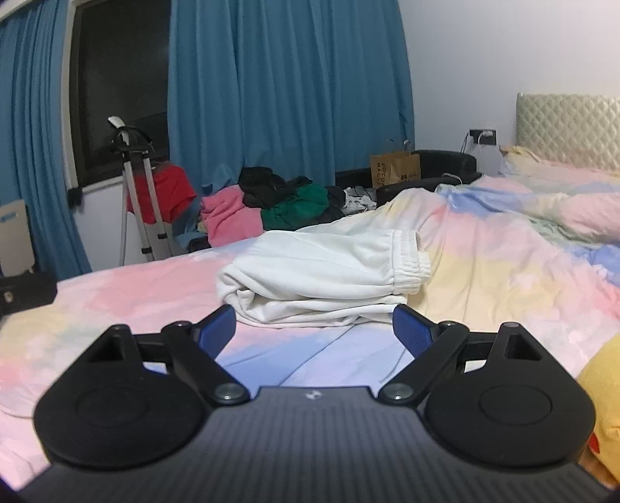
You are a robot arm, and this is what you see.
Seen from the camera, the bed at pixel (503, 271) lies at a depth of 47 cm.
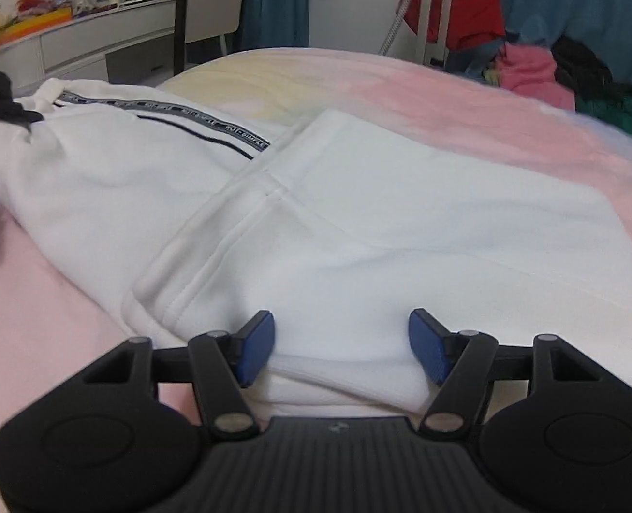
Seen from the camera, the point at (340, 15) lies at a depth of 148 cm.
